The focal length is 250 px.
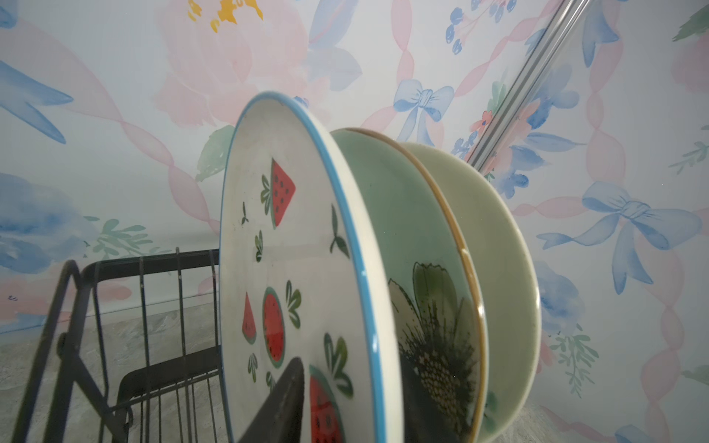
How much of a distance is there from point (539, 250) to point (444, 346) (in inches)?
23.04

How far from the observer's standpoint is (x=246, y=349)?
182 mm

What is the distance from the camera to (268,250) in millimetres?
145

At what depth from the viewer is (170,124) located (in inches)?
11.72

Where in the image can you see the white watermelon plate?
[280, 249]

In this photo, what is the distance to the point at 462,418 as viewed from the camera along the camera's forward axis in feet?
0.297

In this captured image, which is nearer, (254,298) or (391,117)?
(254,298)

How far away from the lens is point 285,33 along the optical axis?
0.987ft

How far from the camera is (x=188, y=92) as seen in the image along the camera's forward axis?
28.8cm

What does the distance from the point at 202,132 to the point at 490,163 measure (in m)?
0.622

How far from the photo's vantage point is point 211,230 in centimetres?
40.5

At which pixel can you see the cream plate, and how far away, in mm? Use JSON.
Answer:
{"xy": [494, 229], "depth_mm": 126}

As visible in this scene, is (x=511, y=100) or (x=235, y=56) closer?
(x=235, y=56)

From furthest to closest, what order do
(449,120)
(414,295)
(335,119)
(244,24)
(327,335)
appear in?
(449,120), (335,119), (244,24), (414,295), (327,335)

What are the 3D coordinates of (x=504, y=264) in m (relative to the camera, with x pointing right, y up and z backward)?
(0.077, -0.017, -0.122)

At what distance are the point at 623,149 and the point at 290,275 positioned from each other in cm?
61.8

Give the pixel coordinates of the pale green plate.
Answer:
[402, 214]

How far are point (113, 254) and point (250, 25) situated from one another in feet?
1.121

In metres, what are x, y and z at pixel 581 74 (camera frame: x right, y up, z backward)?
(0.445, 0.275, -0.474)

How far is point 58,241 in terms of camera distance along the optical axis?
0.309 m
